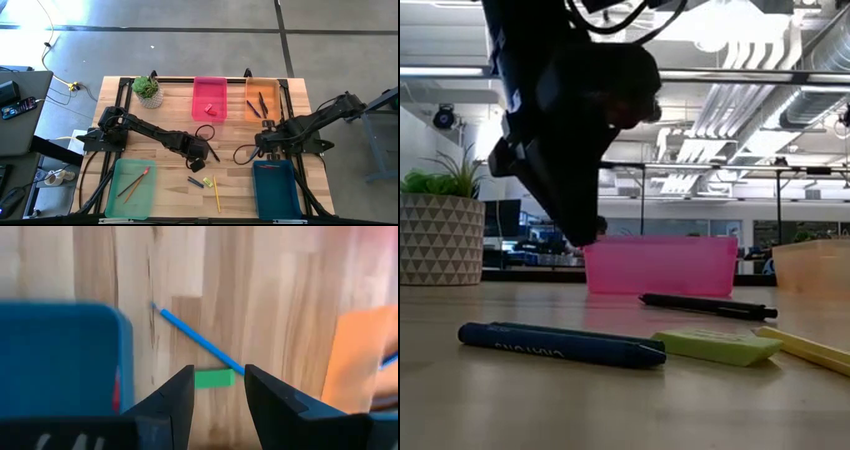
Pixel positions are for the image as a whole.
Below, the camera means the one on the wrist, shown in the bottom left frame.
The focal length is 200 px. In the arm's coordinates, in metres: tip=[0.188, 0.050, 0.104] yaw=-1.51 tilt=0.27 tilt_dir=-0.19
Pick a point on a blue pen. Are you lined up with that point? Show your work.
Blue pen: pixel (199, 341)
Spot straight below the gripper: (205, 344)
Error right in the picture ≈ -0.007 m
Error up in the picture ≈ 0.004 m
Picture right, in the arm's axes = (cos(yaw), sin(yaw)) = (cos(-1.51), sin(-1.51)) = (0.061, -0.998)
Picture up, in the arm's axes = (-sin(yaw), cos(yaw)) = (0.998, 0.061)
Move = error right * picture right + error up * picture up = -0.007 * (0.061, -0.998) + 0.004 * (0.998, 0.061) = (0.004, 0.007) m
Goal = tip + move = (0.188, 0.050) + (0.004, 0.007) = (0.192, 0.057) m
Distance to move = sqrt(0.004^2 + 0.007^2) = 0.008 m
Lined up (within 0.02 m)? 0.008 < 0.02, so yes
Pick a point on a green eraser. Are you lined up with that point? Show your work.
Green eraser: pixel (214, 378)
Spot straight below the gripper: (205, 344)
Error right in the picture ≈ 0.011 m
Error up in the picture ≈ -0.038 m
Picture right, in the arm's axes = (cos(yaw), sin(yaw)) = (cos(-1.51), sin(-1.51)) = (0.061, -0.998)
Picture up, in the arm's axes = (-sin(yaw), cos(yaw)) = (0.998, 0.061)
Move = error right * picture right + error up * picture up = 0.011 * (0.061, -0.998) + (-0.038) * (0.998, 0.061) = (-0.037, -0.013) m
Goal = tip + move = (0.188, 0.050) + (-0.037, -0.013) = (0.151, 0.037) m
Distance to move = sqrt((-0.037)^2 + (-0.013)^2) = 0.039 m
Lined up (within 0.02 m)? 0.039 >= 0.02, so no
